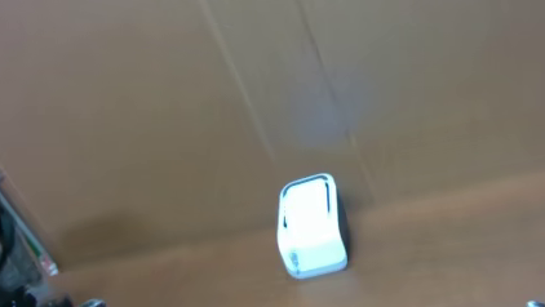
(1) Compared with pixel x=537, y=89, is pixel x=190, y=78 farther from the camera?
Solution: yes
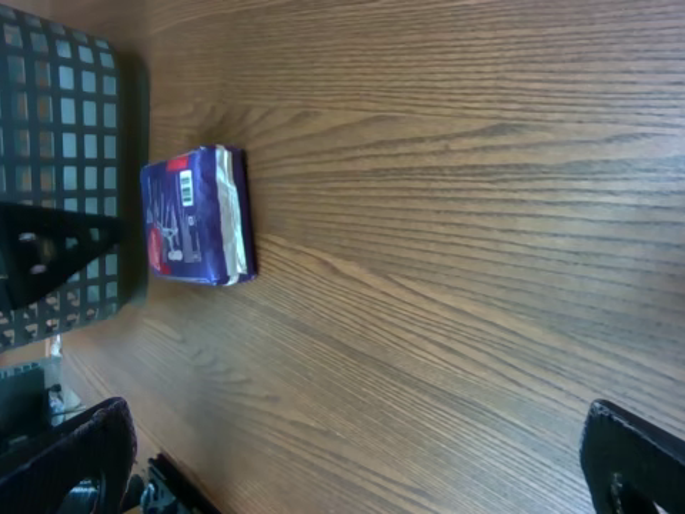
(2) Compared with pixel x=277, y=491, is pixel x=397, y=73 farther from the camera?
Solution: no
